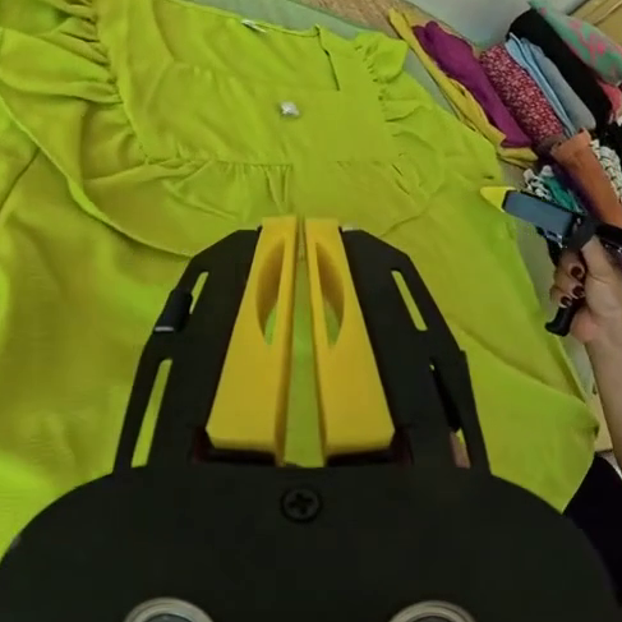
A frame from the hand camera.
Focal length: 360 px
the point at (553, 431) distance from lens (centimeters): 36.4
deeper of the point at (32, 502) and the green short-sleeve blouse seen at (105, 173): green short-sleeve blouse seen at (105, 173)
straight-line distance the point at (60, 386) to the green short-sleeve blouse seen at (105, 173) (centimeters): 12.2
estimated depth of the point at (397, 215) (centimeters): 33.6
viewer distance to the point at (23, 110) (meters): 0.147
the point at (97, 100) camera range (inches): 7.1
